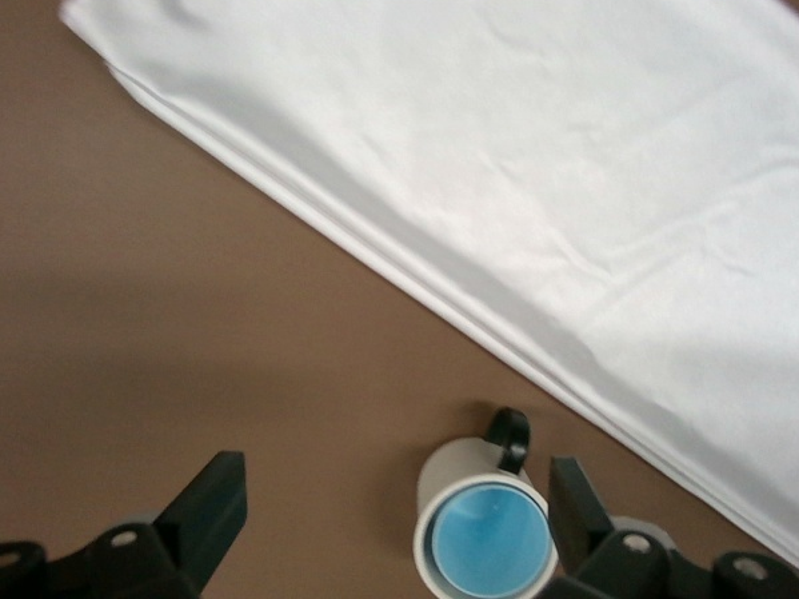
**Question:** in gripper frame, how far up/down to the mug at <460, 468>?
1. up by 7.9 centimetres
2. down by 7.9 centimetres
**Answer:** 2

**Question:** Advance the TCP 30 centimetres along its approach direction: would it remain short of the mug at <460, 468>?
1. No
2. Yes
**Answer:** 1

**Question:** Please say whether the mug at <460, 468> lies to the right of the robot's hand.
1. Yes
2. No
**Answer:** 1

